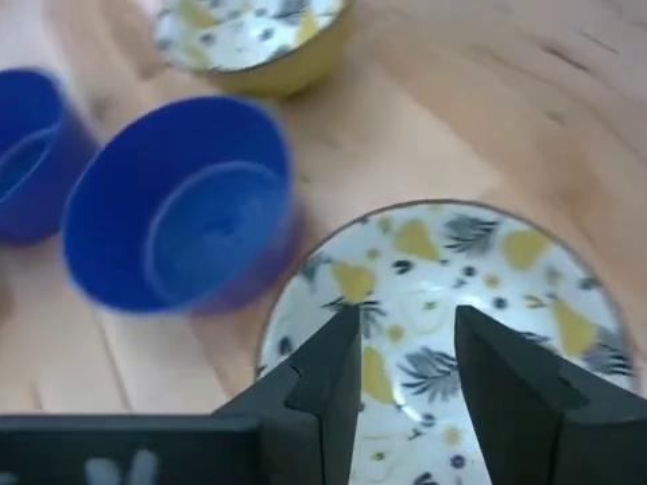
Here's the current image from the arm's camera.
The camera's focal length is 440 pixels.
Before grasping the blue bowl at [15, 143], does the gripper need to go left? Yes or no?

yes

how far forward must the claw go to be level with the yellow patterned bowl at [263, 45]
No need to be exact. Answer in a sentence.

Along where the gripper points, the separation between its tips and the yellow patterned bowl at [263, 45] is 22 cm.

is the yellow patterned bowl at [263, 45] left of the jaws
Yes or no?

yes

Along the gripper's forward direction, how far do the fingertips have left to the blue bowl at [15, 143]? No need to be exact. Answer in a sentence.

For the fingertips to be even with the blue bowl at [15, 143], the arm must advance 22 cm.

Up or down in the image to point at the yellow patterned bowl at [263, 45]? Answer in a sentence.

In image space, the end effector points at the yellow patterned bowl at [263, 45] after moving up.

